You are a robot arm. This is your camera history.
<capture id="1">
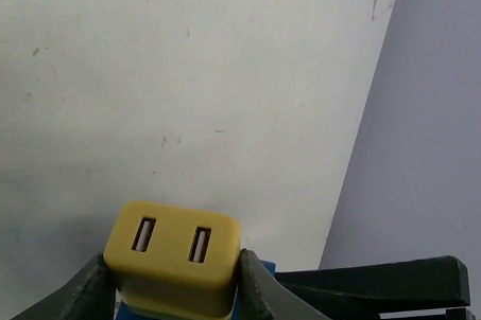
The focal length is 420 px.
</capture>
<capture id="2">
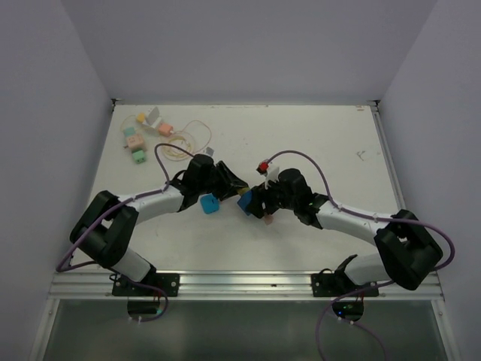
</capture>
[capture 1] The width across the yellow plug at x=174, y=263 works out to 40mm.
